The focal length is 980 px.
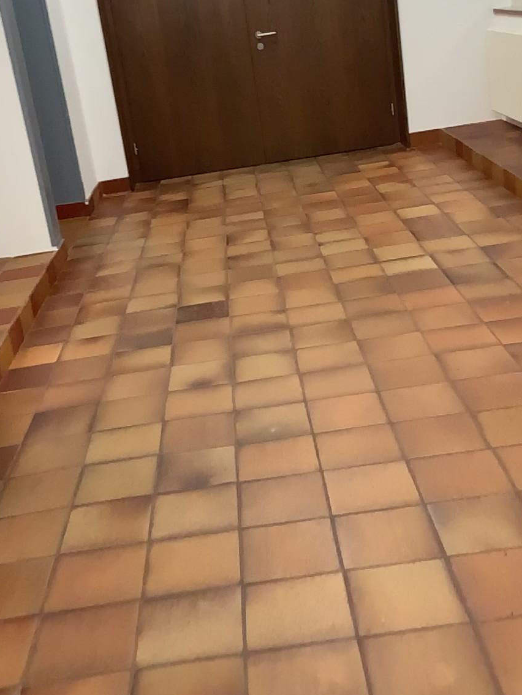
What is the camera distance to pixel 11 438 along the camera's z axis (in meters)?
3.40

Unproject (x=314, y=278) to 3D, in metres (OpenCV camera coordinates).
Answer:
(0.25, -0.33, 4.61)

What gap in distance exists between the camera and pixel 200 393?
355 centimetres

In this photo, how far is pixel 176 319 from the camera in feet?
14.2

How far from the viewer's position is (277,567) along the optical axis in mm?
2476

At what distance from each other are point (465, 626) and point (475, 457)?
749 mm

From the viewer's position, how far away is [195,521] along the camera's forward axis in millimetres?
2735

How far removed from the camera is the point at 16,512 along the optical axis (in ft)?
9.54

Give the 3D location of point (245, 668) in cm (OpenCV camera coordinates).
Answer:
(-3, 68, 214)

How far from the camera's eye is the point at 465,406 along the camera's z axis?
3.15m

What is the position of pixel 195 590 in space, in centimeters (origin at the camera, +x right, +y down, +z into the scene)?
(-16, 59, 244)

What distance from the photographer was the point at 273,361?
12.3 ft

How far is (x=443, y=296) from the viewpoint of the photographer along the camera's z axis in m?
4.13
